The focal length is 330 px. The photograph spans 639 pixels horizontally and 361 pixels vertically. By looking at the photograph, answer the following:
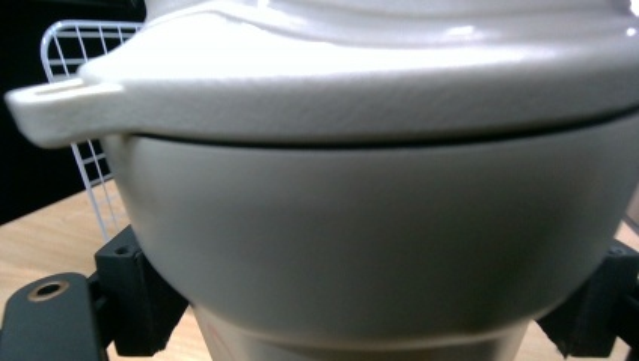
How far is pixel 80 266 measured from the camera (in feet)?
1.194

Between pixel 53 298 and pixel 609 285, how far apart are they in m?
0.107

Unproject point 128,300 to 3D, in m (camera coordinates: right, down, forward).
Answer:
(-0.040, 0.025, 0.068)

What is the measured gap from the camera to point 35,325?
0.180 ft

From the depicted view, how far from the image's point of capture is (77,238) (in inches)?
16.52

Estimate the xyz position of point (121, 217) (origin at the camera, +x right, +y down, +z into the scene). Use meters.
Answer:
(-0.284, 0.054, 0.469)

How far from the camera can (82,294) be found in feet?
0.203

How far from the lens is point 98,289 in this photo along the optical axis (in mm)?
68

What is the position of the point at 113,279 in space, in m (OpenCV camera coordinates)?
(-0.042, 0.020, 0.067)

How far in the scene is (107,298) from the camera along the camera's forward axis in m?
0.067

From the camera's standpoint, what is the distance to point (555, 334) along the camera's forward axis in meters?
0.072

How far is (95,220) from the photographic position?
0.463 m

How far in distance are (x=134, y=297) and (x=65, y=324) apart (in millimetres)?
14

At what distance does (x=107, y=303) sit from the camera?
0.066 metres
